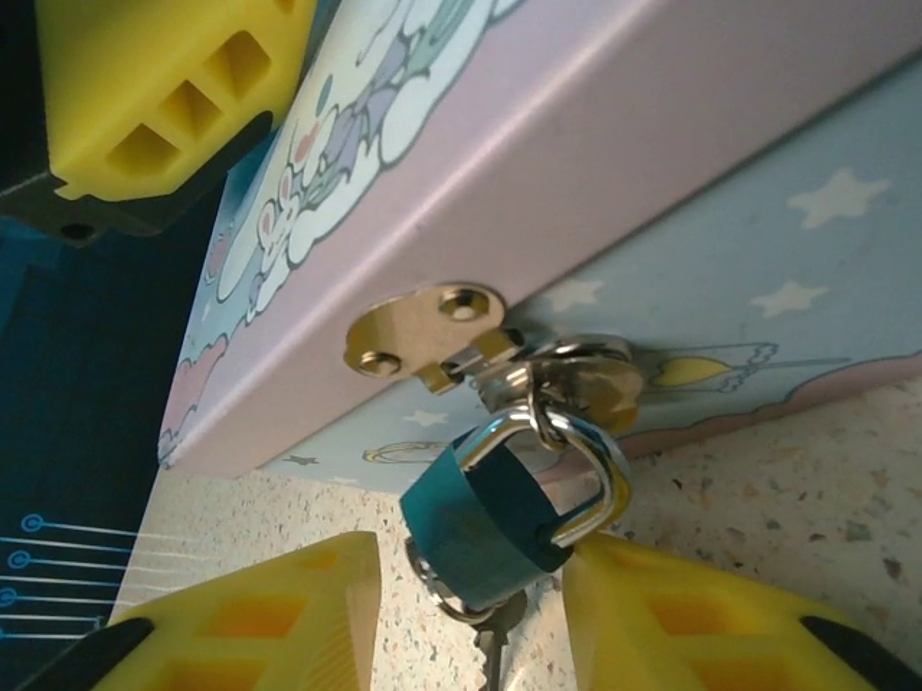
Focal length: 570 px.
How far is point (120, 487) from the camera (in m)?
0.610
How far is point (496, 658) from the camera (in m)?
0.117
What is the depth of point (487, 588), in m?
0.083
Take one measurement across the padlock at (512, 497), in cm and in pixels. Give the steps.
Actual size ≈ 2.4 cm
Edge pixels: (468, 435), (560, 565)
Size in pixels = √((560 - 468)² + (565 - 435)²) = 159 px
